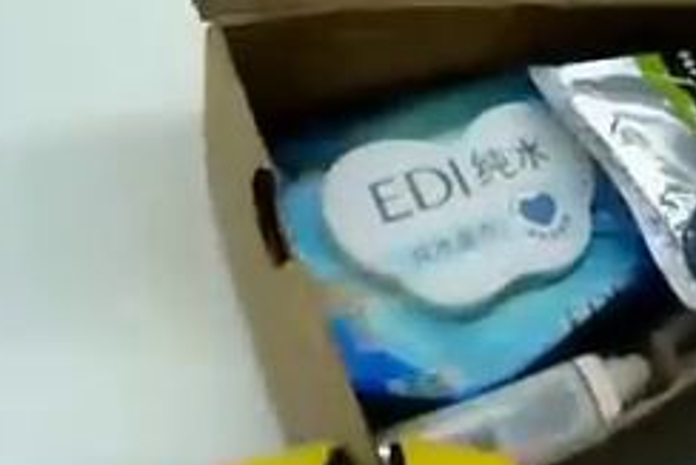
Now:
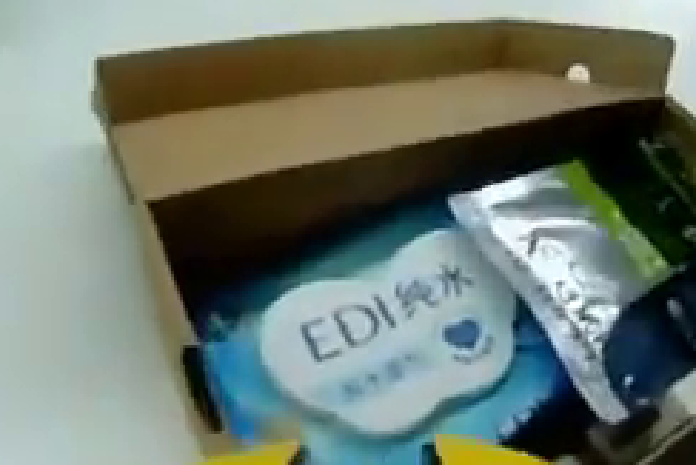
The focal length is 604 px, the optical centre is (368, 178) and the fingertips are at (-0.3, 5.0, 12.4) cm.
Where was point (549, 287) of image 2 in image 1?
[631, 169]
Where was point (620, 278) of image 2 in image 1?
out of view
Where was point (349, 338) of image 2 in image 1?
[420, 200]
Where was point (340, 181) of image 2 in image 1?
[422, 36]
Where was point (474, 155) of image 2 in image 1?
[557, 31]
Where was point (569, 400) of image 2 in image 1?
[643, 290]
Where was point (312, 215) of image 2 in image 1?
[390, 69]
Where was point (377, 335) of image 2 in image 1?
[451, 201]
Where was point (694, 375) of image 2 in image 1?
out of view
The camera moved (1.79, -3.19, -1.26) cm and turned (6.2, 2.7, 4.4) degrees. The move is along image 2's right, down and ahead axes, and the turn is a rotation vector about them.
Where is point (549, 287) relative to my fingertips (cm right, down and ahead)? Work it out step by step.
Same point in image 1: (631, 169)
Lens distortion: too large to triangulate
Estimated depth ≈ 23.3 cm
Right of the camera ≈ 7.3 cm
Down from the camera ≈ 4.4 cm
Offset = (right, down, depth) − fingertips = (7.3, 4.4, 23.3) − (-0.3, 5.0, 12.4) = (7.6, -0.6, 10.9) cm
Between the fingers? no
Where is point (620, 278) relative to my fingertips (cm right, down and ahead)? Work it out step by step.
Same point in image 1: out of view, so can't triangulate
Estimated depth ≈ 24.1 cm
Right of the camera ≈ 10.8 cm
Down from the camera ≈ 4.3 cm
Offset = (right, down, depth) − fingertips = (10.8, 4.3, 24.1) − (-0.3, 5.0, 12.4) = (11.1, -0.7, 11.7) cm
Between the fingers? no
